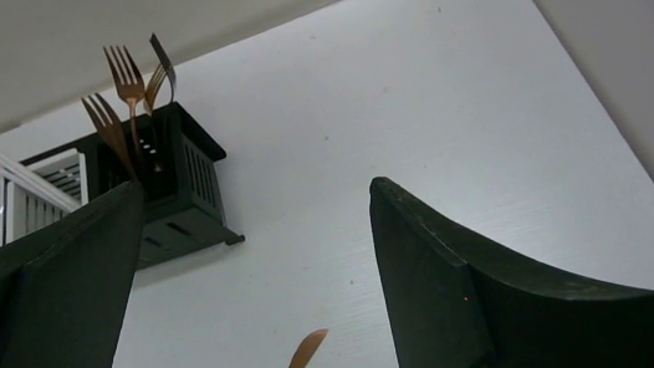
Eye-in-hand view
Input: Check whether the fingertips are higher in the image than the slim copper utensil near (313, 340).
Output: Yes.
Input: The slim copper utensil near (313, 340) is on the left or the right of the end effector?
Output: Right.
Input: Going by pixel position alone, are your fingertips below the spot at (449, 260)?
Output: No.
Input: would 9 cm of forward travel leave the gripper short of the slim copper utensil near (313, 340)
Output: No.
